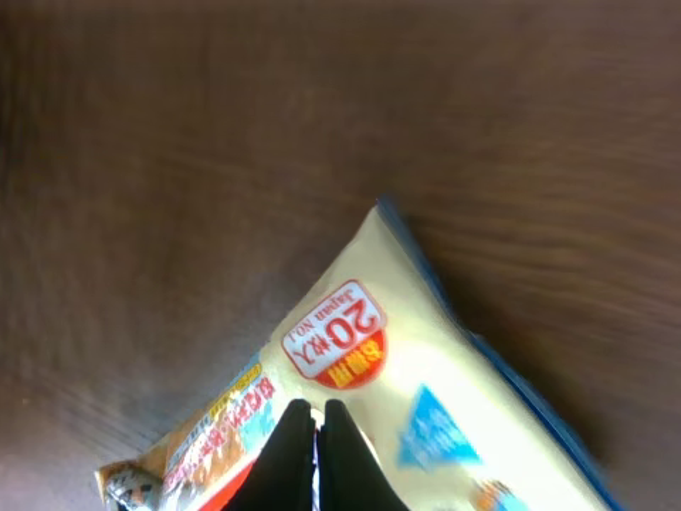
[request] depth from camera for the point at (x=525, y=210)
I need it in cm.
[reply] 17.3 centimeters
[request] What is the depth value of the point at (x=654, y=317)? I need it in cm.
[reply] 15.5 centimeters
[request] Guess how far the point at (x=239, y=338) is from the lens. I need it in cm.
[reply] 23.2 centimeters
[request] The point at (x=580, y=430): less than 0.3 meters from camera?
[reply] yes
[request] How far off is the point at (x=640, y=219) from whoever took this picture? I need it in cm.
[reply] 15.7 centimeters
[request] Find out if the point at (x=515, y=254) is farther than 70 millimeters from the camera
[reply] yes
